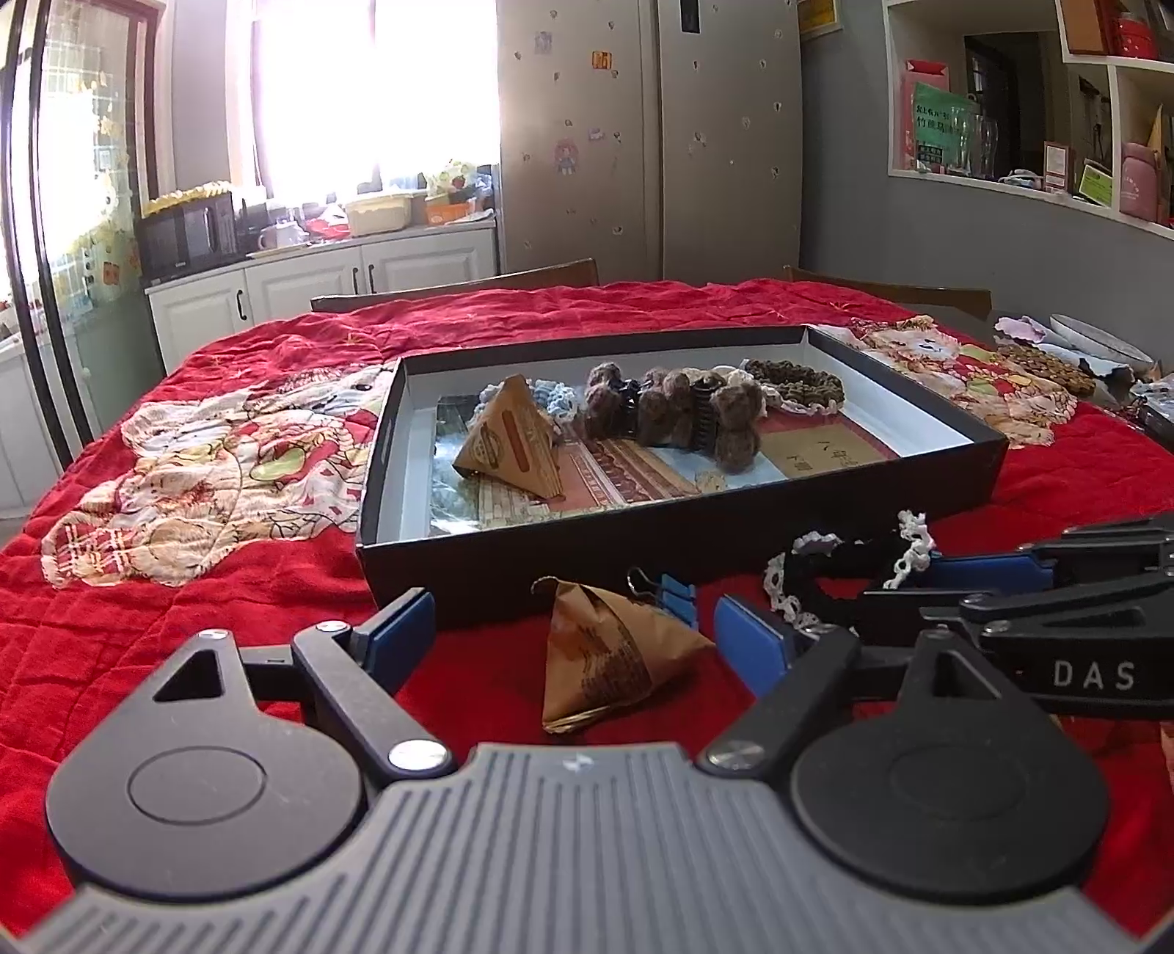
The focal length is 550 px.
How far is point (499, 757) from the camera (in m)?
0.059
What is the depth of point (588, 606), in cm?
15.6
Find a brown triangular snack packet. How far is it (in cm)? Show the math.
Location: (507, 445)
Edges: (506, 482), (531, 396)
Apparent span = √((531 - 506)² + (482 - 396)²) = 90 px
Physical span ≈ 4.3 cm
Depth = focal length × physical span / apparent span = 550 × 4.3 / 90 = 26.3 cm
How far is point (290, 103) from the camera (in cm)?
166.9
